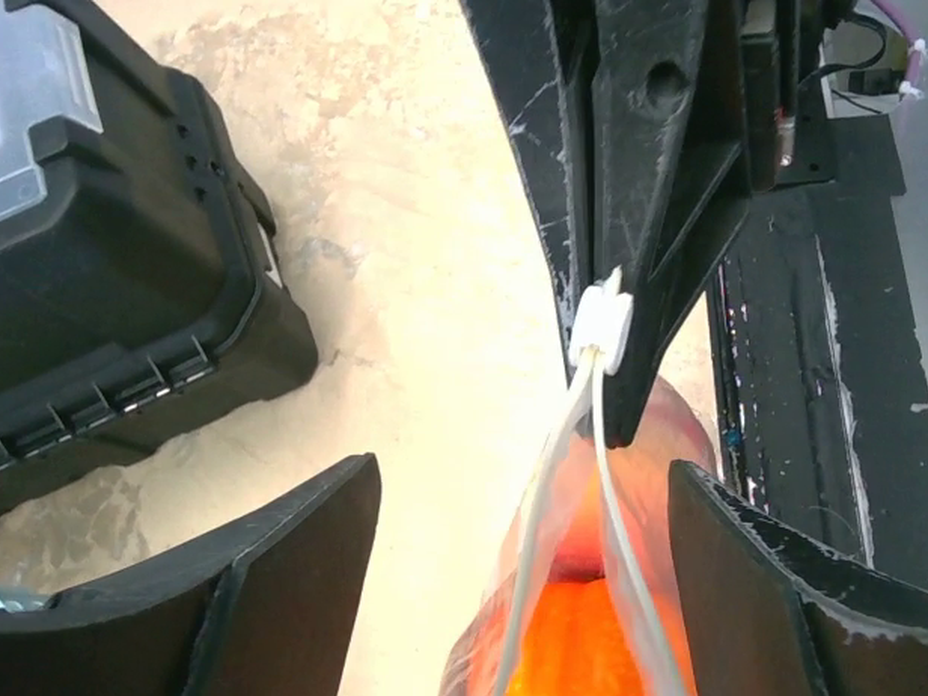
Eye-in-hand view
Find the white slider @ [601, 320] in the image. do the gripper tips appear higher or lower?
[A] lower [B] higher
[A] lower
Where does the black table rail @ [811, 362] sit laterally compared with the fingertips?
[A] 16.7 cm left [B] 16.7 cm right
[B] 16.7 cm right
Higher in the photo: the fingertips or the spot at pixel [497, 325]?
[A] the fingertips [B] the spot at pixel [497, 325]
[B] the spot at pixel [497, 325]
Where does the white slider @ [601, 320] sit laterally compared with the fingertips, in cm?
1.8 cm right
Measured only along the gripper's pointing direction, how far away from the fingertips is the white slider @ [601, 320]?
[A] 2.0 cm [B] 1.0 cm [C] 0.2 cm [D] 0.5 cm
[A] 2.0 cm
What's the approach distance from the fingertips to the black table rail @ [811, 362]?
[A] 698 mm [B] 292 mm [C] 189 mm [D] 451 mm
[C] 189 mm
